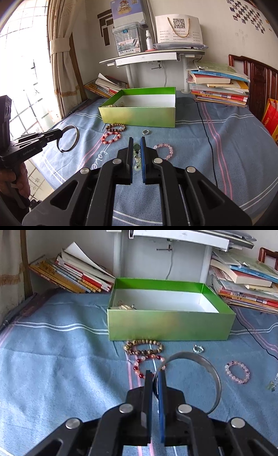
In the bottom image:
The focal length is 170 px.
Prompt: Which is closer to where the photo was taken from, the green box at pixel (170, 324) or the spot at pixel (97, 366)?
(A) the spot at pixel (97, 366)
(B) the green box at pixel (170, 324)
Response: (A) the spot at pixel (97, 366)

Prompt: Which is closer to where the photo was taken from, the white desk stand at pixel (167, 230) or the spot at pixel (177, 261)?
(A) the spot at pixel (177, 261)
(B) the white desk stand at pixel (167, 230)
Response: (B) the white desk stand at pixel (167, 230)

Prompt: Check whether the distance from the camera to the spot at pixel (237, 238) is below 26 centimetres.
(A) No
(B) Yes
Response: (A) No

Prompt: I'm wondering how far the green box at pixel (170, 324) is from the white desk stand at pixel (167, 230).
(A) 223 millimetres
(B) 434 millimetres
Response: (A) 223 millimetres

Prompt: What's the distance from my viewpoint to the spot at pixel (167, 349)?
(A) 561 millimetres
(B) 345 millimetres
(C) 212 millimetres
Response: (B) 345 millimetres

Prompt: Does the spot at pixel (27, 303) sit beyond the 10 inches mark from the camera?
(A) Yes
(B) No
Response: (A) Yes

